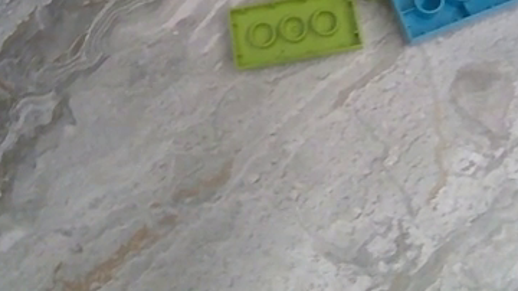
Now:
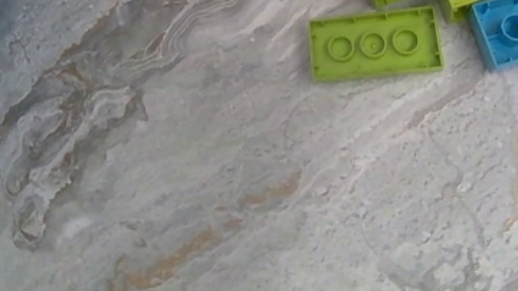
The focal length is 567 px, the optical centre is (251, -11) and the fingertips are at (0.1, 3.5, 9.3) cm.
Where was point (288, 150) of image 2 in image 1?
[218, 141]
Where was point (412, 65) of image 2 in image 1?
[333, 45]
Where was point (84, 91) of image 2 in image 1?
[8, 100]
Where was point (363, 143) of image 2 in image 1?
[291, 127]
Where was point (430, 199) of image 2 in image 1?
[360, 175]
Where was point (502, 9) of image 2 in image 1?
out of view
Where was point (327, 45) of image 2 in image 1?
[249, 32]
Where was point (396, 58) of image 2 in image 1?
[317, 40]
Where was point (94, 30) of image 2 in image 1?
[14, 37]
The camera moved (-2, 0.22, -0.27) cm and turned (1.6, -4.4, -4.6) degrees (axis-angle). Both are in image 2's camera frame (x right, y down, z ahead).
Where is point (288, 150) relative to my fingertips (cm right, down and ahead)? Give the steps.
Match in image 1: (218, 141)
Lens distortion: small
Without the rotation = (218, 141) rotated by (-1.6, 4.4, 4.6) degrees = (249, 156)
Shift in x = 249 - 288 = -39 px
Pixels from centre = 249 - 251 = -2 px
Depth = (focal length * move right - pixels from centre * move ahead) / shift = (567 * (-2) - (-2) * (-0.27)) / (-39) = (-1134 - 0.54) / (-39) = -1134.54 / (-39) = 29.1 cm
Right of the camera = (x - centre x) * depth / focal length = (288 - 251) * 29.1 / 567 = 1.9 cm
Down from the camera = (y - centre y) * depth / focal length = (150 - (-11)) * 29.1 / 567 = 8.3 cm
Offset = (right, down, depth) - fingertips = (1.9, 8.3, 29.1) - (0.1, 3.5, 9.3) = (1.8, 4.8, 19.8) cm
Would closing now pinch that exact spot? no
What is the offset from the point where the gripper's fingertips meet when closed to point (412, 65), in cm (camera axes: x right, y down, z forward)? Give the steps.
Match in image 1: (333, 45)
Lens distortion: small
Without the rotation = (333, 45) rotated by (-1.6, 4.4, 4.6) degrees = (373, 70)
Shift in x = 373 - 412 = -39 px
Pixels from centre = 373 - 251 = 122 px
Depth = (focal length * move right - pixels from centre * move ahead) / shift = (567 * (-2) - 122 * (-0.27)) / (-39) = (-1134 - (-32.94)) / (-39) = -1101.06 / (-39) = 28.2 cm
Right of the camera = (x - centre x) * depth / focal length = (412 - 251) * 28.2 / 567 = 8.0 cm
Down from the camera = (y - centre y) * depth / focal length = (65 - (-11)) * 28.2 / 567 = 3.8 cm
Offset = (right, down, depth) - fingertips = (8.0, 3.8, 28.2) - (0.1, 3.5, 9.3) = (7.9, 0.3, 18.9) cm
Would closing now pinch that exact spot? no
